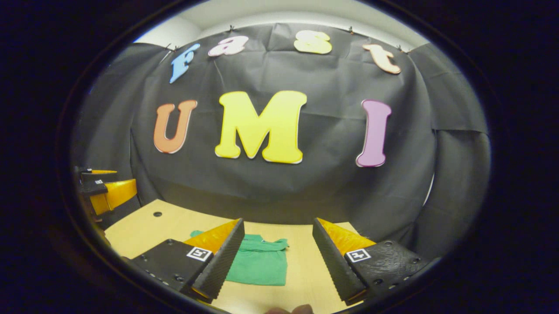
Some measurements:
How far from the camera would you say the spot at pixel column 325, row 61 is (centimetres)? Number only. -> 48.2
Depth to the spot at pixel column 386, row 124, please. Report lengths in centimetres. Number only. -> 45.1
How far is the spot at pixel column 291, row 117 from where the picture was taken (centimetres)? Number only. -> 49.1
